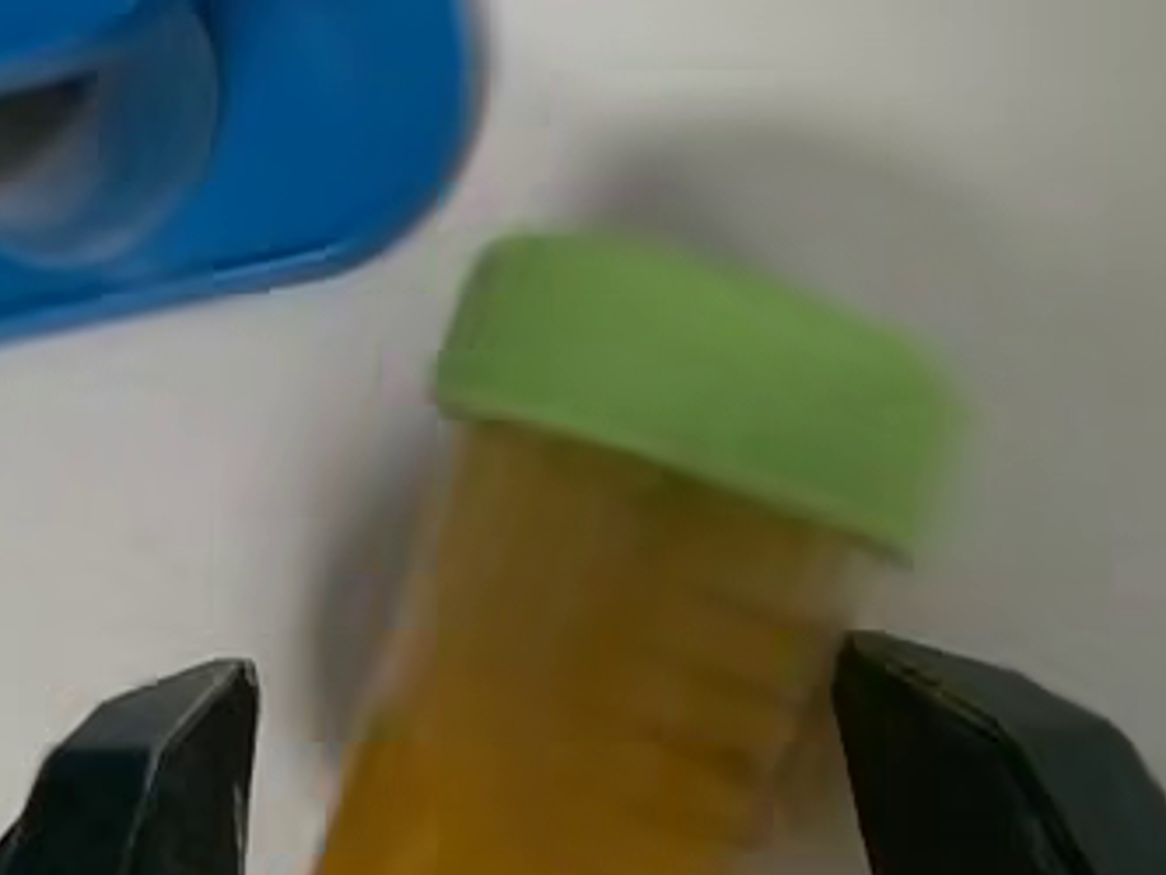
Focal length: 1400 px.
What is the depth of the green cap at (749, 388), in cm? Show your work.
Physical size ≈ 3.3 cm
Edges: (464, 300), (952, 452)
Apparent size = √((952 - 464)² + (452 - 300)²) = 511 px
Depth = focal length × physical size / apparent size = 1400 × 3.3 / 511 = 9.0 cm
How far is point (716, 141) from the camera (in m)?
0.110
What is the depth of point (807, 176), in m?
0.108
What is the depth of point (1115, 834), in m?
0.070
